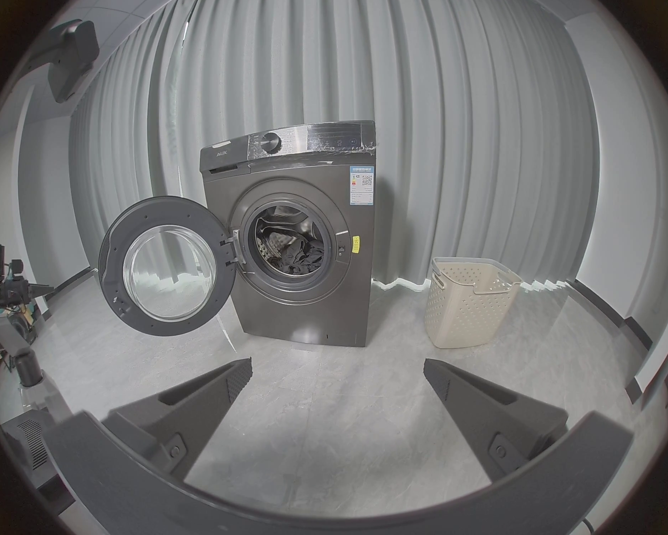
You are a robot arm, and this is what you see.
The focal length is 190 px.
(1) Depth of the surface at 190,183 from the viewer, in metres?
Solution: 1.058 m.
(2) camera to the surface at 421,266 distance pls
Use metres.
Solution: 1.160 m.
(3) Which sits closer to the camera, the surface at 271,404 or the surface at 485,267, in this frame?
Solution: The surface at 271,404.
